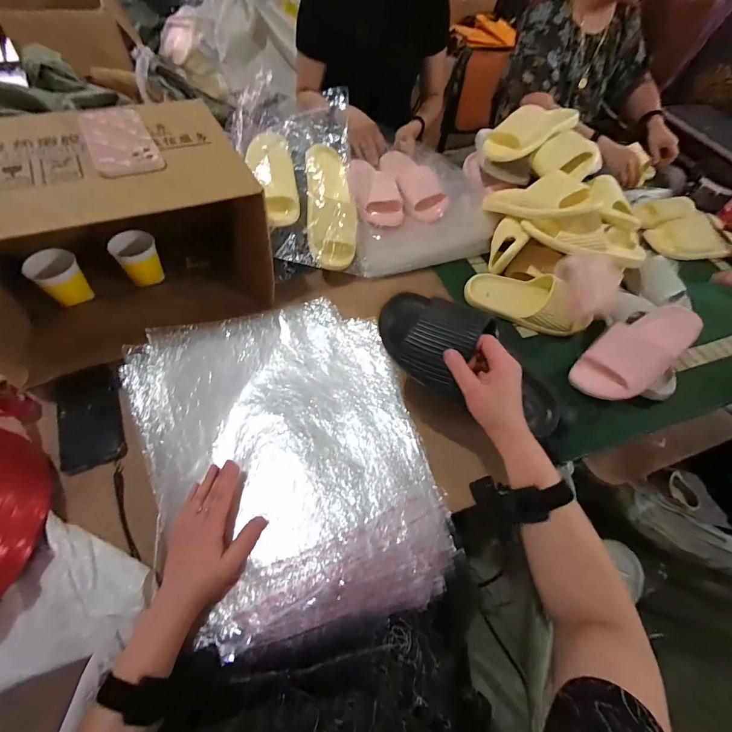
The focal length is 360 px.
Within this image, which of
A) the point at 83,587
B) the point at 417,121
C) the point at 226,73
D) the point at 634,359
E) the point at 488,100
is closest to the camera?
the point at 83,587

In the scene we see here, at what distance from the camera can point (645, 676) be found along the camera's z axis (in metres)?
0.32

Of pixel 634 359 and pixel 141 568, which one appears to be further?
pixel 634 359

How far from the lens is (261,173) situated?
2.214 feet

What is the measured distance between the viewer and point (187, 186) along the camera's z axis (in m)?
0.48

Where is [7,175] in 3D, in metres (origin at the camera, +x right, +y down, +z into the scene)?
(-0.453, -0.241, 0.449)

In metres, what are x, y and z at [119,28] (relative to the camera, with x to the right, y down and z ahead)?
(-1.176, -1.608, 1.693)

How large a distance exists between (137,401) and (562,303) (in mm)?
754

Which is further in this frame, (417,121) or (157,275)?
(417,121)

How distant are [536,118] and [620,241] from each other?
1.056 ft

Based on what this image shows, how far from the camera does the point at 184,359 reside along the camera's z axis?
1.807ft

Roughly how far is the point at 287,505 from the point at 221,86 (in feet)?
8.37

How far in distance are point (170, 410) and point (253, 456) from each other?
13.9 cm

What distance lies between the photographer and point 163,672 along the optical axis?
37.6 cm

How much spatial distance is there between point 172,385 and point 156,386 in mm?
21

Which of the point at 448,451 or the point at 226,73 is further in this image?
the point at 226,73

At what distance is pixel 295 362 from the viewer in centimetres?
60.5

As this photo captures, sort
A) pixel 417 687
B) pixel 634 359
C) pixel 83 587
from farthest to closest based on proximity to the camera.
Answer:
pixel 634 359, pixel 417 687, pixel 83 587

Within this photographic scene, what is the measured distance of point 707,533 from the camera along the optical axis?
68.4 cm

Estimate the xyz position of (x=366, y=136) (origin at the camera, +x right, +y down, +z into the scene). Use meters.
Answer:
(0.002, -0.606, 0.937)

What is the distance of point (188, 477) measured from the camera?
1.611ft

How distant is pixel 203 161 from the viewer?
513 millimetres

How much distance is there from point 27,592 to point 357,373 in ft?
1.62
